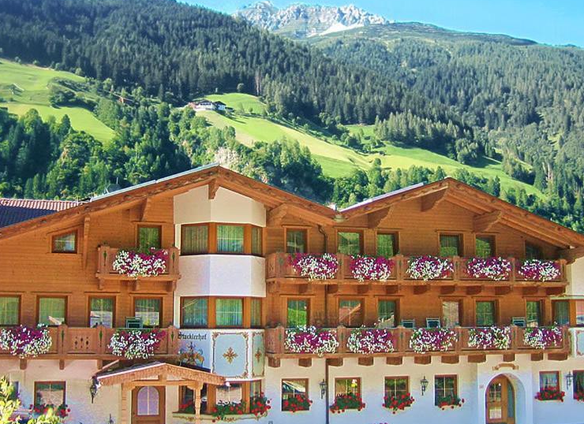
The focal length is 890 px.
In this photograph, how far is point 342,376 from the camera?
29.7 meters

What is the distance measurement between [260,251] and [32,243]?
282 inches

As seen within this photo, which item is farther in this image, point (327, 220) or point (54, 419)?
point (327, 220)

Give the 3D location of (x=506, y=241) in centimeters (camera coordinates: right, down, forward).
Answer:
(786, 109, 3283)

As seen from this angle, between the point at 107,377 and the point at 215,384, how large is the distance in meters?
3.42

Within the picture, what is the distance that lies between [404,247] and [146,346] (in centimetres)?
981

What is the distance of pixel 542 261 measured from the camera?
3179 centimetres

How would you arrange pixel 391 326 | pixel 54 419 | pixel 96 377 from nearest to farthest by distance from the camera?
pixel 54 419 < pixel 96 377 < pixel 391 326

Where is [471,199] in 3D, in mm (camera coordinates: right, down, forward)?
(6246, -426, 31089)

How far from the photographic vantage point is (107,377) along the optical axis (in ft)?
82.1

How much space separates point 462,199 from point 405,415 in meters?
7.73

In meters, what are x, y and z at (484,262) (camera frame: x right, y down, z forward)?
(6.62, 1.75, 30.70)

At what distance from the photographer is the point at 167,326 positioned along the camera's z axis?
92.1ft

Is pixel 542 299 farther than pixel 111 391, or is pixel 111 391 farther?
pixel 542 299

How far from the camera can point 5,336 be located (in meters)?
25.7

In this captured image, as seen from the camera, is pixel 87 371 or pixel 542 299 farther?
pixel 542 299

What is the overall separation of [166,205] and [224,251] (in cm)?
242

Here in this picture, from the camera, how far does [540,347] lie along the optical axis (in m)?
31.0

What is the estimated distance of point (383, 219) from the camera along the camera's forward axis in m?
30.7

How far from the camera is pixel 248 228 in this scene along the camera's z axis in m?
28.6

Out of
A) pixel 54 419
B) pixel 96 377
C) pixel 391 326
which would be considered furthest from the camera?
pixel 391 326

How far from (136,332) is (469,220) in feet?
42.0

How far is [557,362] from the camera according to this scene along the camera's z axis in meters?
32.6
